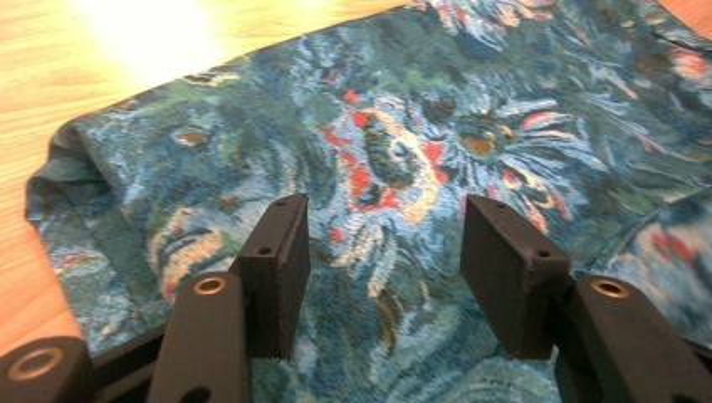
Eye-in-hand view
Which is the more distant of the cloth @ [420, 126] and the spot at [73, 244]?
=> cloth @ [420, 126]
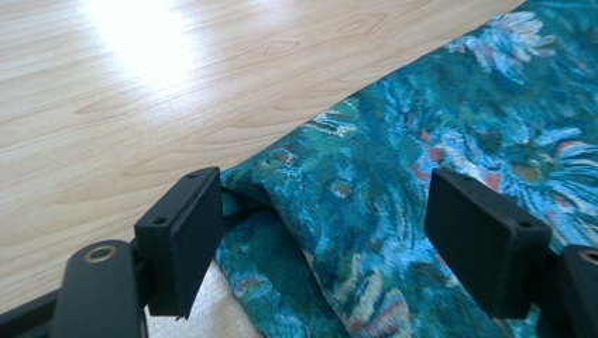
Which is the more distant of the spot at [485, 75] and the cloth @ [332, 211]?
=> spot at [485, 75]
